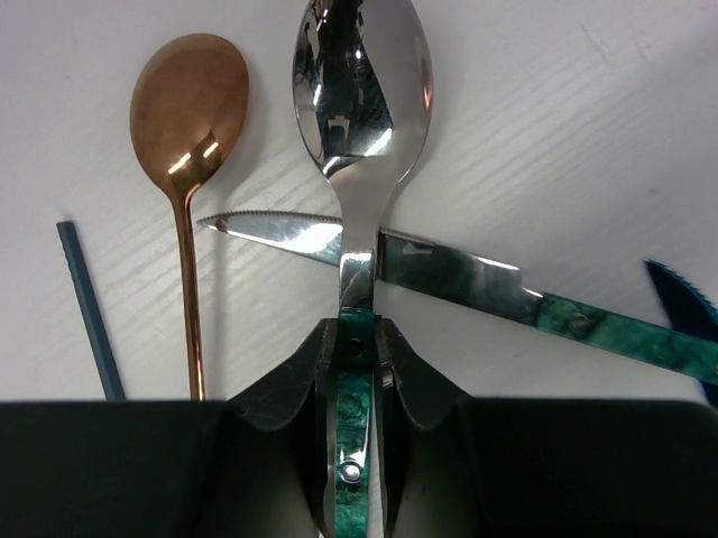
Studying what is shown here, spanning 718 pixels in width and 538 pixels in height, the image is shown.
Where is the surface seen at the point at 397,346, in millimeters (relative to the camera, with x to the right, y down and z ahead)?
(11, 20, 112)

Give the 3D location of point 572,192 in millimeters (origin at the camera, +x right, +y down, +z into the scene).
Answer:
(69, -24, 140)

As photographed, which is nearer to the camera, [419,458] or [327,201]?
[419,458]

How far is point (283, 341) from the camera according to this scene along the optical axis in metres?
0.160

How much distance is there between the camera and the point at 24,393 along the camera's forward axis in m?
0.179

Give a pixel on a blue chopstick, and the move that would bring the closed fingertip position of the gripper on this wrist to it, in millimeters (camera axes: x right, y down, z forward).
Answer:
[89, 315], offset (-102, -2, 19)

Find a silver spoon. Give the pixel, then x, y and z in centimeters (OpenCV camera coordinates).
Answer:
(359, 91), at (0.1, -5.1, 12.8)

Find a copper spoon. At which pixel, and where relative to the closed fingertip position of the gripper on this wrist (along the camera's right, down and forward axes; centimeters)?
[189,112], offset (-5.3, -7.0, -0.8)

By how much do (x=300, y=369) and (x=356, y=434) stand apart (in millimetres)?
45

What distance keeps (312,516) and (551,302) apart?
0.322 feet

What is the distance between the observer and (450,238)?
0.147 m

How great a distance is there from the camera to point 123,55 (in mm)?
152

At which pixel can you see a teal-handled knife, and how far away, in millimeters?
(470,280), 145 millimeters

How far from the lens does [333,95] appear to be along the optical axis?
12.9 cm

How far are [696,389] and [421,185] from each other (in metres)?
0.113

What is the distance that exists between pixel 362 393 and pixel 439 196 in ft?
0.221

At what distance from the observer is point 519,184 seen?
0.141 meters

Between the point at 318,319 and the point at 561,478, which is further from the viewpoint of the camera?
the point at 318,319

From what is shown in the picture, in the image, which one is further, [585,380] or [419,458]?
[585,380]

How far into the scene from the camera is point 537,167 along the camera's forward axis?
0.459ft

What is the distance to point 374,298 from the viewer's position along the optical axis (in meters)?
0.153
